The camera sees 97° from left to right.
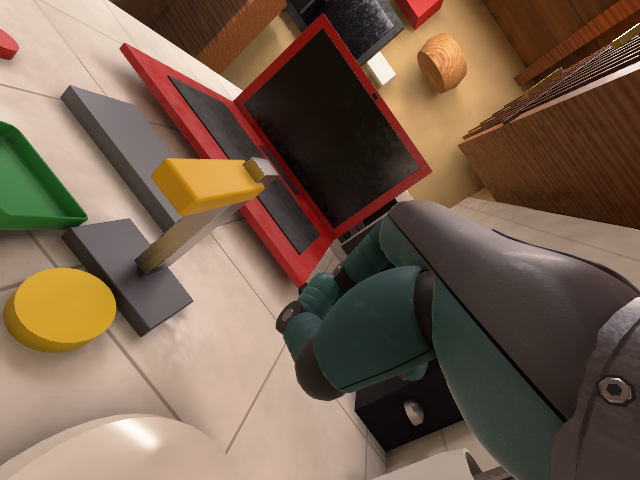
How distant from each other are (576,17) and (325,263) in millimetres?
2540

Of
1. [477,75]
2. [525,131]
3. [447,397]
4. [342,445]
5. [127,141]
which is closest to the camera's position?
[127,141]

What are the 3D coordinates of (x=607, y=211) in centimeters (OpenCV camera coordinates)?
(117.3, -11.6, 115.5)

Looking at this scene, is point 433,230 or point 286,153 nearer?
point 433,230

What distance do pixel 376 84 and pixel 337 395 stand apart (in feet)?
11.110

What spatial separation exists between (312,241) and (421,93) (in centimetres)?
270.0

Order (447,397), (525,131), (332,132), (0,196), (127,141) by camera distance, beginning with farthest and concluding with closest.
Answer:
(525,131)
(332,132)
(447,397)
(127,141)
(0,196)

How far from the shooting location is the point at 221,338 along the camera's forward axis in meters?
0.472

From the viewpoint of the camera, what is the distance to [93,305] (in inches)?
12.49

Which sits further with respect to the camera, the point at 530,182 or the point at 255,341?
the point at 530,182

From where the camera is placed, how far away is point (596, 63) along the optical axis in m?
1.175

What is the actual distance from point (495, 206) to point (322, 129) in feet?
3.887

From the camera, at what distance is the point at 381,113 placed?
1.080m

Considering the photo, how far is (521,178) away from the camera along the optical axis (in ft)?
5.409

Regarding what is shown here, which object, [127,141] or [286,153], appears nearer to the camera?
[127,141]

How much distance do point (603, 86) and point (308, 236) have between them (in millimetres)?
974

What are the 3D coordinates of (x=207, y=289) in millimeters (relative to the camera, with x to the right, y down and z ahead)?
(-203, 89, 511)

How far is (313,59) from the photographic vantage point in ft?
3.564

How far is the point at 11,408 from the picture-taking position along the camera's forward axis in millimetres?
239

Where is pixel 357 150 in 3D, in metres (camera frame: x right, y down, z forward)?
(0.149, -0.355, 1.124)

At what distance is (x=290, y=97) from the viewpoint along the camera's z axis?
3.710 ft

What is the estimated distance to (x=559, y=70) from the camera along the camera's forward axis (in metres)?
1.596

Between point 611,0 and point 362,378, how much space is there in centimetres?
281.3
